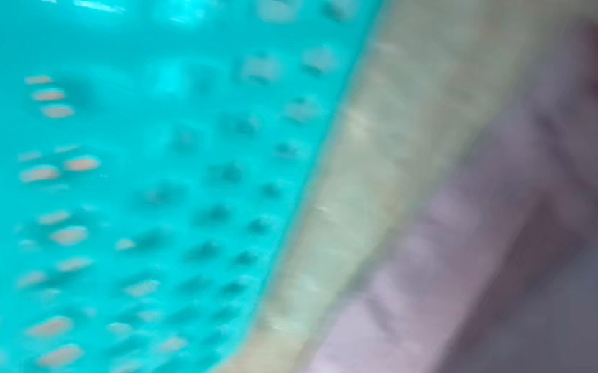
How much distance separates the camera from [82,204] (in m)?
0.088

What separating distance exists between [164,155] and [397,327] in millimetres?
62

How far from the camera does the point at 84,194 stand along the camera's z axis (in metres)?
0.087

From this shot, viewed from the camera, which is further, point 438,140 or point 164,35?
point 438,140

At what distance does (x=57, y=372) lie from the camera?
0.116 metres

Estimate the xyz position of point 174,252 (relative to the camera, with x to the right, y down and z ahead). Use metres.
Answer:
(-0.025, 0.014, 0.115)

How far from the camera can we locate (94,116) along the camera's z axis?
0.078 meters

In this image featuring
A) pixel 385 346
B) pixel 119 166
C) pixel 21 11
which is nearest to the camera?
pixel 21 11

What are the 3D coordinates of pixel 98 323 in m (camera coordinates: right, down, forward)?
(-0.039, 0.027, 0.114)

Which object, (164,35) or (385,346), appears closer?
(164,35)

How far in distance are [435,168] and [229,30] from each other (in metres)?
0.046

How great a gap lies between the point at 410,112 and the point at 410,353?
53 mm

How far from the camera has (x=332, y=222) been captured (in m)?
0.130

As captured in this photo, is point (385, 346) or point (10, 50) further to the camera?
point (385, 346)

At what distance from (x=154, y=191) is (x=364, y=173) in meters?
0.046

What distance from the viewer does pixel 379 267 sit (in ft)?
0.382

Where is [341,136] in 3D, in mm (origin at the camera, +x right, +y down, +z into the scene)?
(11, -12, 122)

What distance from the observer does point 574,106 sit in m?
0.072

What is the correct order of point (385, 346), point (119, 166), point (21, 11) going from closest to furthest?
point (21, 11)
point (119, 166)
point (385, 346)

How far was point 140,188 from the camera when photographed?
9.4 cm

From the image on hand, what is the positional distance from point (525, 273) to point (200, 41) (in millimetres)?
67

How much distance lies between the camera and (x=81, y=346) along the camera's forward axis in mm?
116

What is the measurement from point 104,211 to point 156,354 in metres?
0.060
